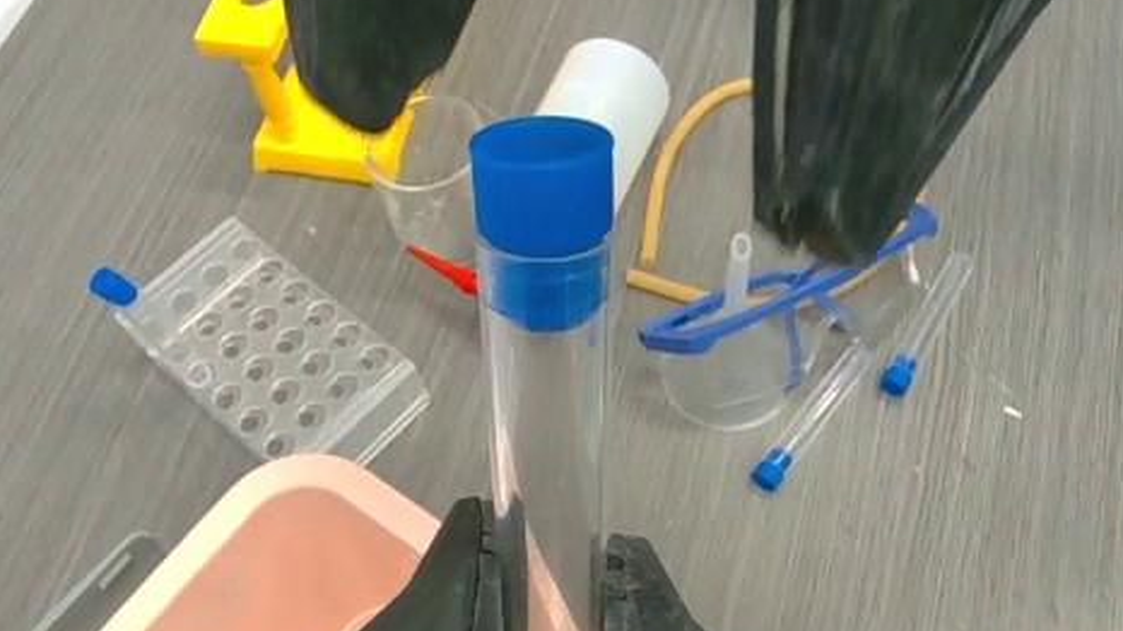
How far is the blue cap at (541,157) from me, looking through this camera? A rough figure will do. Maybe 9 centimetres.
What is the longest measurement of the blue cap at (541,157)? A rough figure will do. Around 2 centimetres long.
